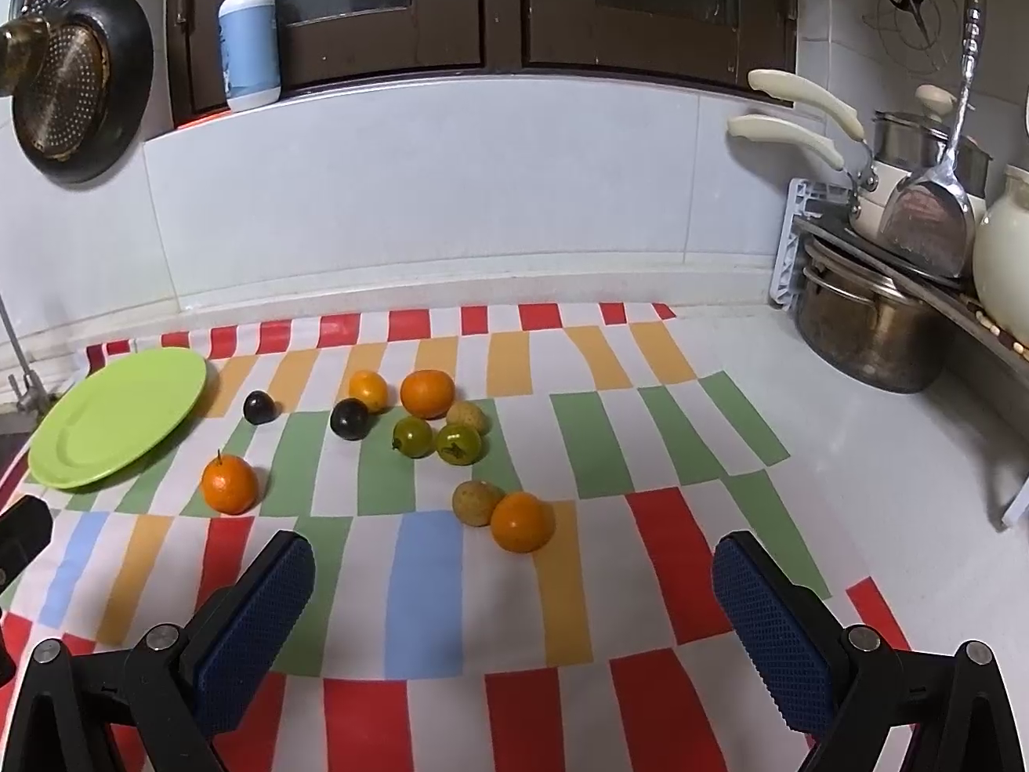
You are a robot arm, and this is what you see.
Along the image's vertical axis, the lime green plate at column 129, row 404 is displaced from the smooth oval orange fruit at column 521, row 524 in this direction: up.
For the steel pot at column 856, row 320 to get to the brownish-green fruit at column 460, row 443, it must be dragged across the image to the left.
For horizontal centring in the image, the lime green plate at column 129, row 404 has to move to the right.
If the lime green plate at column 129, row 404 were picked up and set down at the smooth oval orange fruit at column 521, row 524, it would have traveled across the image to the right.
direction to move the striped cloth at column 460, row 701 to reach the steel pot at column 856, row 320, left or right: right
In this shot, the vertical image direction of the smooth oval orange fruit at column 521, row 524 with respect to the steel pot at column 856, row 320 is down.
